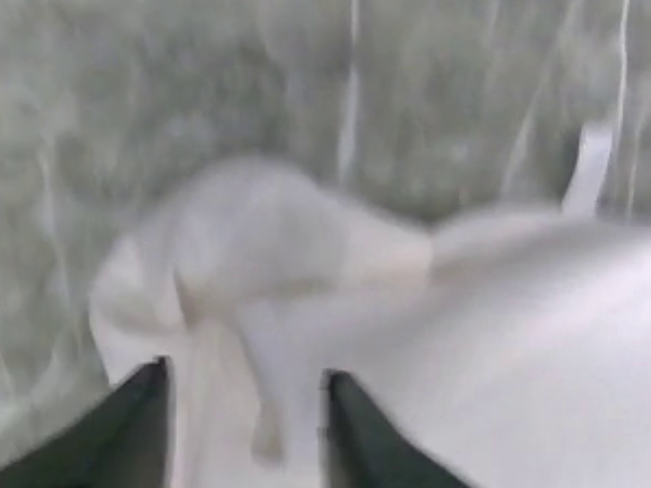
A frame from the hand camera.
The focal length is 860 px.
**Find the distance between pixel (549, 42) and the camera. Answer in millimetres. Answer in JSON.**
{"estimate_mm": 286}

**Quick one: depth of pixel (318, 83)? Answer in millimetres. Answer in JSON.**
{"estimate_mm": 263}

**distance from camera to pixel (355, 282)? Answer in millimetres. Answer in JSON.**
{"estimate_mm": 273}

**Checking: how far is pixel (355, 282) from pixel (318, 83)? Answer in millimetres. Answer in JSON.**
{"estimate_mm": 63}

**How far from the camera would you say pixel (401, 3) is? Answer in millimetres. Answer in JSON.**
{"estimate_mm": 267}

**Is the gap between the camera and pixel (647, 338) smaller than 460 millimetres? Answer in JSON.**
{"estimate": true}

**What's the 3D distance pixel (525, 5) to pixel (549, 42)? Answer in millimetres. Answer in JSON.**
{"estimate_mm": 15}

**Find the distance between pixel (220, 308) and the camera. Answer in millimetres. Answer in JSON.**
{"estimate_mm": 265}

